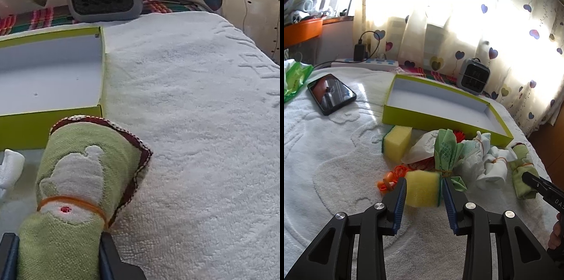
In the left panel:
estimated depth of pixel column 263, row 204	16.5 centimetres.
estimated depth of pixel column 35, row 75	27.5 centimetres.
estimated depth of pixel column 238, row 128	21.8 centimetres.
estimated depth of pixel column 104, row 218	11.7 centimetres.
estimated depth of pixel column 5, row 250	9.1 centimetres.
estimated depth of pixel column 203, row 21	38.9 centimetres.
